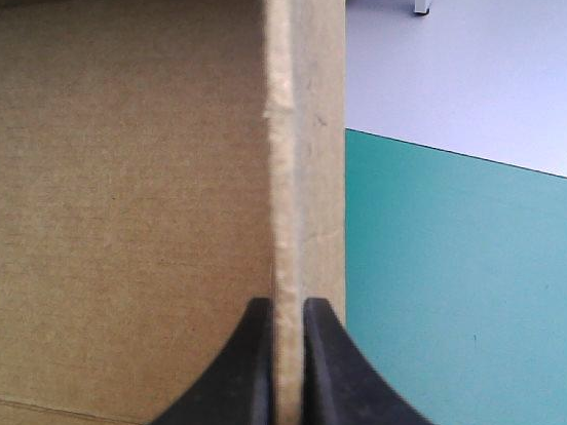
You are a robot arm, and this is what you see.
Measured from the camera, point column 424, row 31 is 1792 mm away.
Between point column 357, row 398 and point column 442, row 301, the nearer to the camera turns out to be point column 357, row 398.
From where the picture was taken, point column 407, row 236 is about 562 mm away.
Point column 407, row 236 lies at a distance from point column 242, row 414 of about 509 mm.
